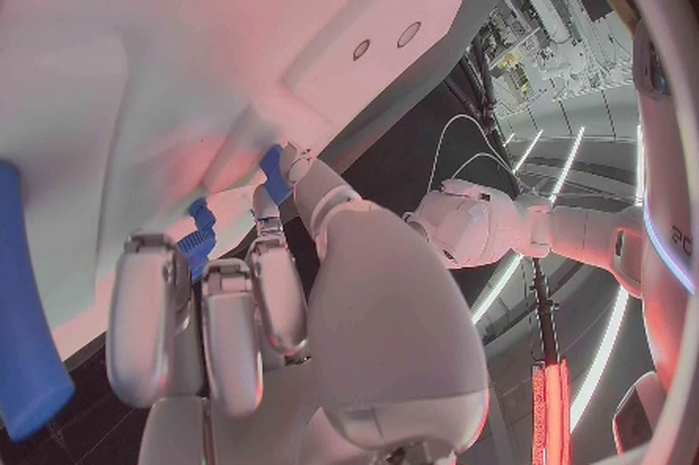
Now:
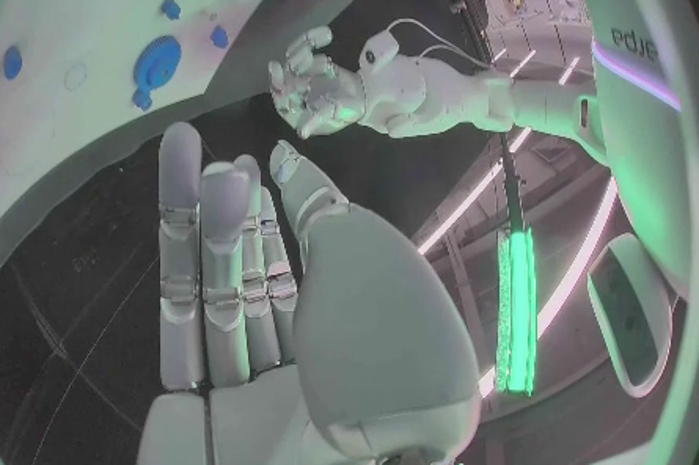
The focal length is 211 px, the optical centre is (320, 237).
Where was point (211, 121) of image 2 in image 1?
hidden
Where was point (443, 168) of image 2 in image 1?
[468, 281]
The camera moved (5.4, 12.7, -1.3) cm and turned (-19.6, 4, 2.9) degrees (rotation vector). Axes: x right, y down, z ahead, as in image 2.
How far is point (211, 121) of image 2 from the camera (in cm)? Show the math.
In image 1: hidden, so can't triangulate
Depth ≈ 81.9 cm
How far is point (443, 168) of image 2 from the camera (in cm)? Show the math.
In image 1: (468, 281)
Lens distortion: too large to triangulate
Depth ≈ 120.9 cm
